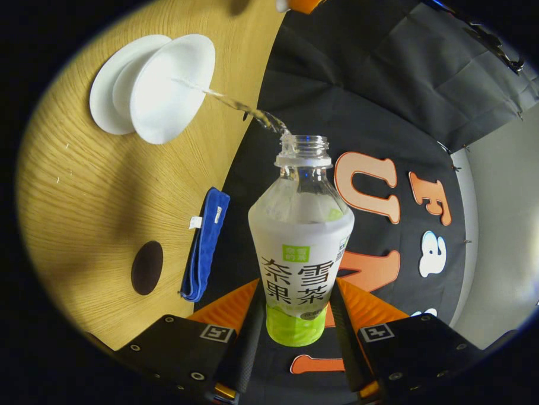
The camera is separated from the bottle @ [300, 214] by 8.3 centimetres.
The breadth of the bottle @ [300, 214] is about 4.8 centimetres.
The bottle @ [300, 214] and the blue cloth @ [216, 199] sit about 41.6 centimetres from each other.
